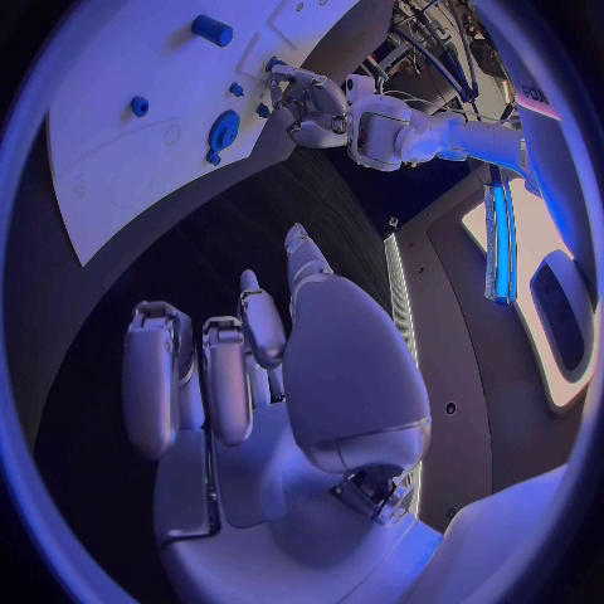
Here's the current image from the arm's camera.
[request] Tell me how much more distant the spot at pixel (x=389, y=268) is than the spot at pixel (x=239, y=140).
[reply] 196.0 centimetres.
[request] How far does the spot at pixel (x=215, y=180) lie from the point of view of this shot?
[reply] 32.0 centimetres.
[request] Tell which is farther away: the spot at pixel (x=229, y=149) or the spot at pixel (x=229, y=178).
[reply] The spot at pixel (x=229, y=178).
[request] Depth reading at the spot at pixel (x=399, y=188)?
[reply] 219.8 centimetres.
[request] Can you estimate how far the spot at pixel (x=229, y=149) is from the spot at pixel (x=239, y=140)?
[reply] 2.6 centimetres.
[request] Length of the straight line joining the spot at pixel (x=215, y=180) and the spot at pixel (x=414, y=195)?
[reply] 302.7 centimetres.
